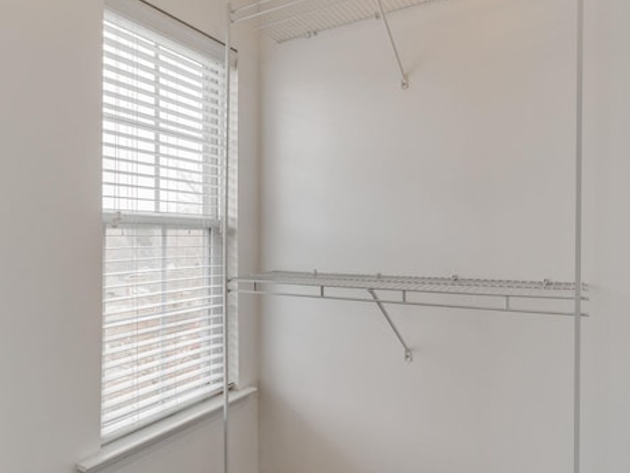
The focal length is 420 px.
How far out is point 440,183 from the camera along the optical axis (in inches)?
63.1

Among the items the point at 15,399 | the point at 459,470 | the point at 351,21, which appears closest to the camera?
the point at 15,399

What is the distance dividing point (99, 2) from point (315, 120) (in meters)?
0.86

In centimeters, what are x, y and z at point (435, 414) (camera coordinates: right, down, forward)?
(48, 71, 160)

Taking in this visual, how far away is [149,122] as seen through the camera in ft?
5.58

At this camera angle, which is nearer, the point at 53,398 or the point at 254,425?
the point at 53,398

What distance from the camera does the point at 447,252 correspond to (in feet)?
5.19

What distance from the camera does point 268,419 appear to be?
2.06 meters

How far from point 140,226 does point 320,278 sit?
711 millimetres

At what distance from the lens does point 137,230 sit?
1.67 m

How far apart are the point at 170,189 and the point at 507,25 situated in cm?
142

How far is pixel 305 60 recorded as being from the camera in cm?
197

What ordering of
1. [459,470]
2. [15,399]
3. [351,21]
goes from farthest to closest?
[351,21] → [459,470] → [15,399]

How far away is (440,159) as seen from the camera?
1605 millimetres

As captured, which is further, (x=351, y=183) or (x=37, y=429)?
(x=351, y=183)

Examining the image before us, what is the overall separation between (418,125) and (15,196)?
1.34 metres

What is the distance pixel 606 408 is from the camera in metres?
1.28

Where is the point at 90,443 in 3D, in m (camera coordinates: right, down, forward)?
(-0.73, 0.69, 1.45)

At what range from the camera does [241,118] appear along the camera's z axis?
6.62ft

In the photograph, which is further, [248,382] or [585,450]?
[248,382]

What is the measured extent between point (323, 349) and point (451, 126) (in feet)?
3.59

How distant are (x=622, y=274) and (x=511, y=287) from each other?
13.7 inches

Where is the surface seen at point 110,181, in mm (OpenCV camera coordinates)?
(-709, -191, 1576)
